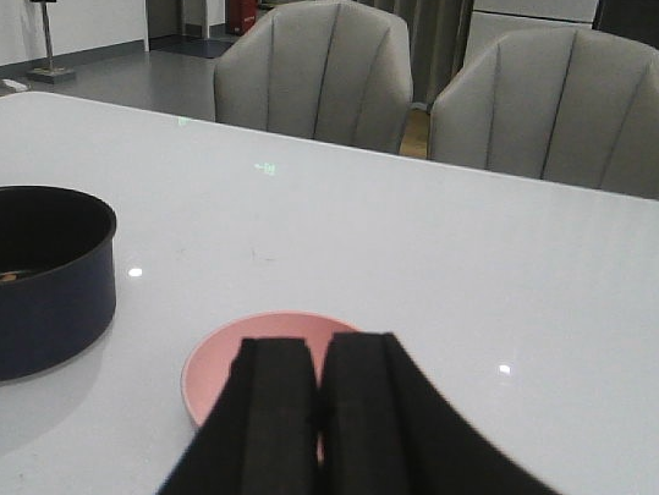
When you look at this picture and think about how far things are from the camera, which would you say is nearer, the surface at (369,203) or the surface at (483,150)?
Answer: the surface at (369,203)
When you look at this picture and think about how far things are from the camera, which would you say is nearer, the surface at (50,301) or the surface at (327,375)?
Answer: the surface at (327,375)
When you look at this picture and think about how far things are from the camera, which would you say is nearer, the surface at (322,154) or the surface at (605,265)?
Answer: the surface at (605,265)
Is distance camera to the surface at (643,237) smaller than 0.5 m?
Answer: no
